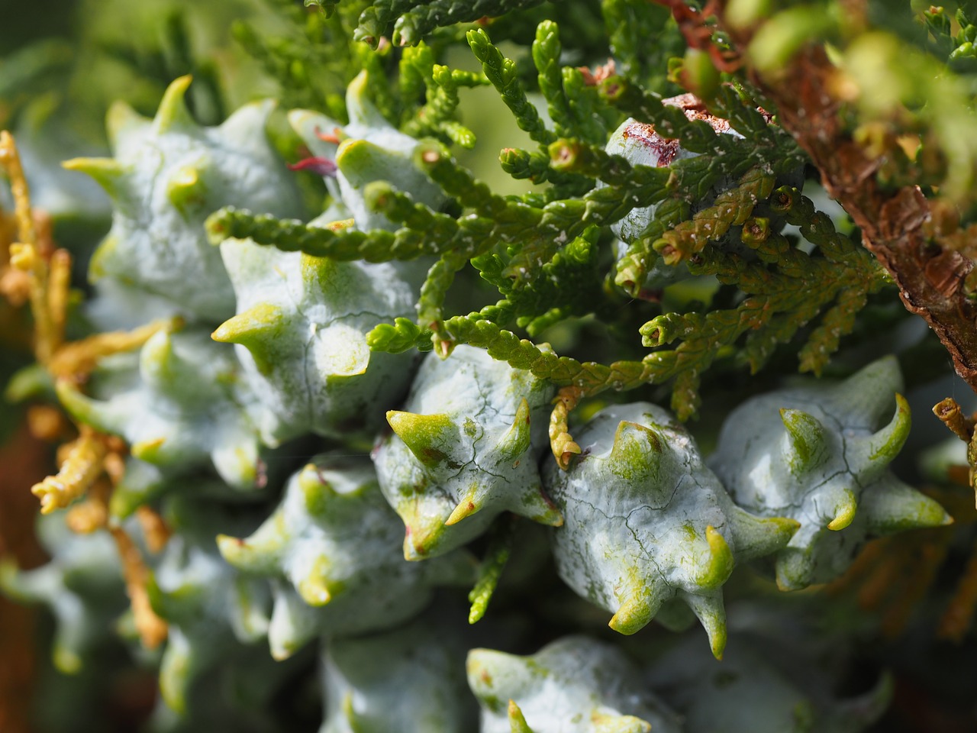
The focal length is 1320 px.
Find the depth of the cone with pointed tip at pixel (651, 522).
3.3 inches
Depth-wise, the yellow-orange twig at pixel (101, 348) or the yellow-green spike on cone at pixel (901, 508): which comes first?
the yellow-green spike on cone
Distance of the cone with pointed tip at pixel (651, 522) relative to the yellow-green spike on cone at pixel (901, 508)?
0.7 inches
What's the camera's distance to the spot at (642, 218)?
3.3 inches
What depth would a depth sensor at the camera report for the spot at (493, 444)?
3.3 inches
Find the distance between the spot at (514, 496) and the camera.
3.4 inches
